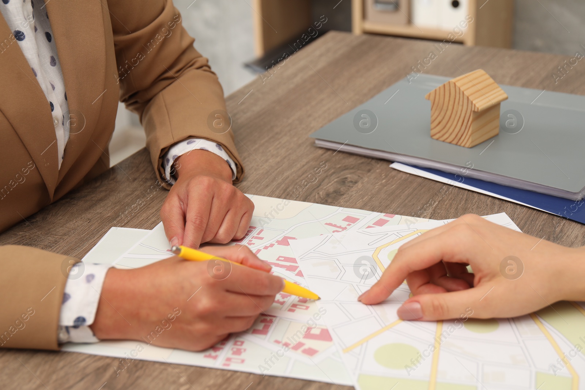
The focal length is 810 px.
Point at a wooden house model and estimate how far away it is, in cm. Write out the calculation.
Pixel: (466, 109)
Endpoints: (432, 137), (497, 83)
Apparent span = √((497 - 432)² + (137 - 83)²) = 85 px
Physical span ≈ 8.8 cm
Depth = focal length · physical span / apparent span = 810 · 8.8 / 85 = 83.9 cm
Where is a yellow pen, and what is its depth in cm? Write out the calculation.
Pixel: (208, 257)
Endpoints: (172, 247), (319, 299)
Apparent span = √((319 - 172)² + (299 - 247)²) = 156 px
Physical span ≈ 12.4 cm
Depth = focal length · physical span / apparent span = 810 · 12.4 / 156 = 64.4 cm
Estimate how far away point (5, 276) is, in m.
0.652
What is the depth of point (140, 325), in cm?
63.9
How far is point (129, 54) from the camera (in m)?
0.945
